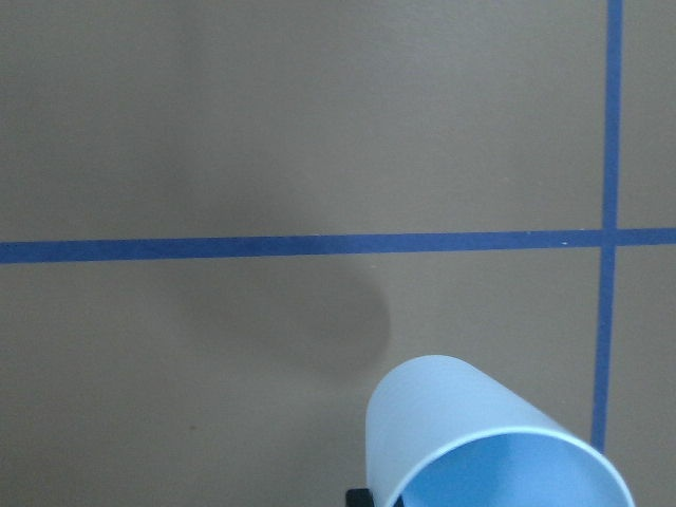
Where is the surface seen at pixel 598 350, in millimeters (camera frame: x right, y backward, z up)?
(153, -287, -55)

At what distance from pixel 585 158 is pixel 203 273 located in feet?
0.71

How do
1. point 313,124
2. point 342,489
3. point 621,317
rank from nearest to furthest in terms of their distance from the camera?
point 313,124
point 342,489
point 621,317

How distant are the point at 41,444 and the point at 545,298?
0.27 metres

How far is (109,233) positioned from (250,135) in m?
0.08

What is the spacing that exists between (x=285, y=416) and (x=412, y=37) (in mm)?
207

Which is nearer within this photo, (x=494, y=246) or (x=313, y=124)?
(x=313, y=124)

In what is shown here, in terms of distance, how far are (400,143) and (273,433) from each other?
16.5 centimetres

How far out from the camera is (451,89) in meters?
0.26

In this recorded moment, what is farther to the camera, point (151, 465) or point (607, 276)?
point (607, 276)

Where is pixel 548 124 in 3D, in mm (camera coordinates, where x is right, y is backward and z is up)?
(116, -269, 72)

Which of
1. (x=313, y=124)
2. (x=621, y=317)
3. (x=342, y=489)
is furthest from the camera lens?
(x=621, y=317)

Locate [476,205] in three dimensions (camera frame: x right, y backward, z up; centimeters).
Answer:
(7.5, -26.5, 2.7)

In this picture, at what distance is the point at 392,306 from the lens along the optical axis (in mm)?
262

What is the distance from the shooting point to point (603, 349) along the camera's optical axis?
11.32 inches

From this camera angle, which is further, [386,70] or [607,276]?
[607,276]

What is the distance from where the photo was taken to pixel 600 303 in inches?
11.22

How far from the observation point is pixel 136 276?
23.7 centimetres

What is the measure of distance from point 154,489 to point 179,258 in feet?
0.39

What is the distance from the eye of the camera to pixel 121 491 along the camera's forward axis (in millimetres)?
244

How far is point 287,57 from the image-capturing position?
240mm

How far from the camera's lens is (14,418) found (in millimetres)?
232

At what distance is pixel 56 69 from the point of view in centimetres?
22.3
